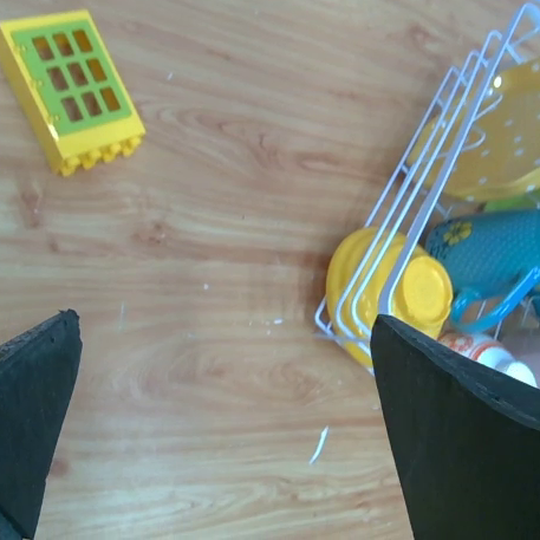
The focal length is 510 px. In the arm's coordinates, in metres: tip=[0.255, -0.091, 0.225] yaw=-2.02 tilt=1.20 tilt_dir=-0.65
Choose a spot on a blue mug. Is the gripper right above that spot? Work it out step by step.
Blue mug: pixel (503, 251)
Where the gripper would land: (70, 361)
Gap right in the image ≈ 0.323 m
Gap up in the image ≈ 0.097 m
Image right, in the arm's axes = (cos(yaw), sin(yaw)) = (cos(-2.02), sin(-2.02)) = (-0.434, -0.901)
Image up, in the arm's axes = (-sin(yaw), cos(yaw)) = (0.901, -0.434)
Move = gap right · image right + gap up · image up = 0.323 · (-0.434, -0.901) + 0.097 · (0.901, -0.434) = (-0.053, -0.333) m
Target = tip + move = (0.255, -0.091) + (-0.053, -0.333) = (0.202, -0.424) m
Length of the move = √((-0.053)² + (-0.333)²) = 0.337 m
Lined up (within 0.02 m)? 0.337 ≥ 0.02, so no
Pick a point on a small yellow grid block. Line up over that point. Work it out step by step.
Small yellow grid block: pixel (56, 62)
Where the gripper would land: (70, 361)
Gap right in the image ≈ -0.034 m
Gap up in the image ≈ 0.189 m
Image right, in the arm's axes = (cos(yaw), sin(yaw)) = (cos(-2.02), sin(-2.02)) = (-0.434, -0.901)
Image up, in the arm's axes = (-sin(yaw), cos(yaw)) = (0.901, -0.434)
Move = gap right · image right + gap up · image up = -0.034 · (-0.434, -0.901) + 0.189 · (0.901, -0.434) = (0.185, -0.051) m
Target = tip + move = (0.255, -0.091) + (0.185, -0.051) = (0.440, -0.142) m
Length of the move = √(0.185² + (-0.051)²) = 0.192 m
Lined up to begin with (within 0.02 m)? 0.192 ≥ 0.02, so no
